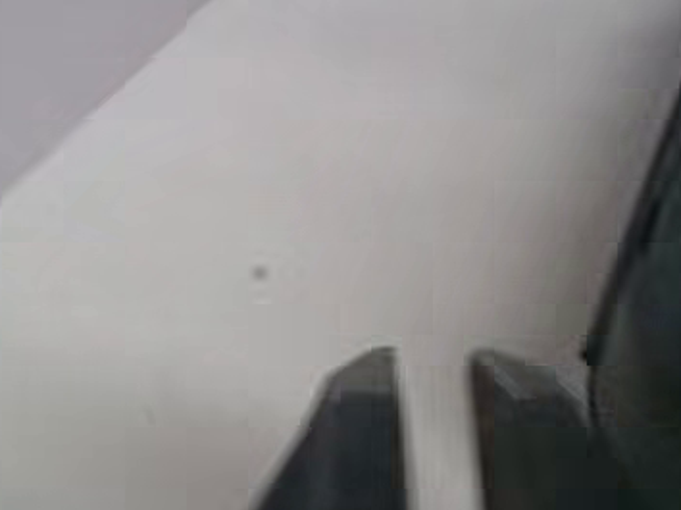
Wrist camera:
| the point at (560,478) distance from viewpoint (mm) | 65 |
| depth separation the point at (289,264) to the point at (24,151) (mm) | 52 |
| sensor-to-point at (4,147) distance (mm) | 238 |
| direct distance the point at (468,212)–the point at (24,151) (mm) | 136 |
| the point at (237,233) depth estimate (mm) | 193 |
